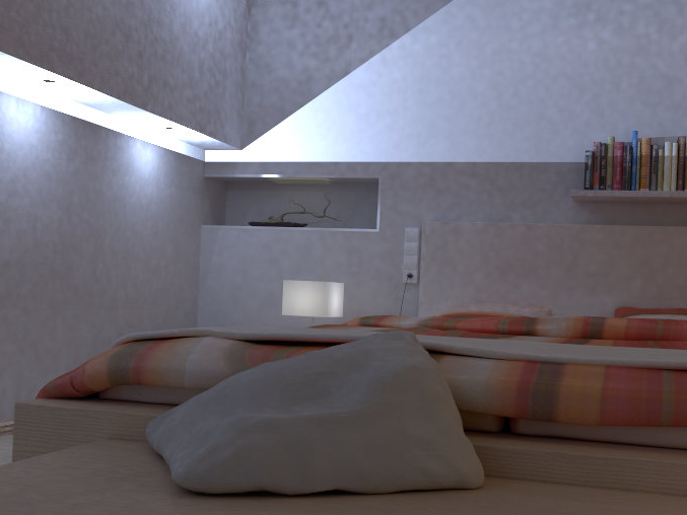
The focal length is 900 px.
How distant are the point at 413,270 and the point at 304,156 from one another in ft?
2.85

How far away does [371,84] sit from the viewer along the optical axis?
4794 mm

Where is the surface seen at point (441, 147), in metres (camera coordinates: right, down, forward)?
(0.51, -0.57, 4.66)

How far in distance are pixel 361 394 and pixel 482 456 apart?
254 mm

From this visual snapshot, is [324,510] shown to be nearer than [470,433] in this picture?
Yes

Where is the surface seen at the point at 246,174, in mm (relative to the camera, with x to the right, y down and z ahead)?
(-535, -454, 4986)

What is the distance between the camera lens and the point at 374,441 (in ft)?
4.44

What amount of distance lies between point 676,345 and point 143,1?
8.73ft

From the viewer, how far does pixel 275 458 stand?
4.26ft

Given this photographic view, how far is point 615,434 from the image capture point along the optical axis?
1571 mm

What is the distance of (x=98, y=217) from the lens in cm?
408

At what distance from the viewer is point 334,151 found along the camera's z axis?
15.9 ft

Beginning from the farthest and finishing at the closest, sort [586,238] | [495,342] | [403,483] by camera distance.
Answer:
[586,238] → [495,342] → [403,483]

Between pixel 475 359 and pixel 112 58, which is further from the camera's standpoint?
pixel 112 58

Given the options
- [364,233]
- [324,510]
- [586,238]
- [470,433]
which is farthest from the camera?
[364,233]

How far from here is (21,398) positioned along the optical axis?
11.8 ft

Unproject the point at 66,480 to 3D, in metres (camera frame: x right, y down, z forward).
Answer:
(-0.42, 0.33, 1.35)

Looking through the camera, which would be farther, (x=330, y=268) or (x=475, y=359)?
(x=330, y=268)

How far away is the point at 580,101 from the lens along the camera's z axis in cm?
446

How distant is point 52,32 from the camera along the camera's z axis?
337 centimetres

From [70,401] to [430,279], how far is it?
2.88 meters

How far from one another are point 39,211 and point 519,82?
94.4 inches

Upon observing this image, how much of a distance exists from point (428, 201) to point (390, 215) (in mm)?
217
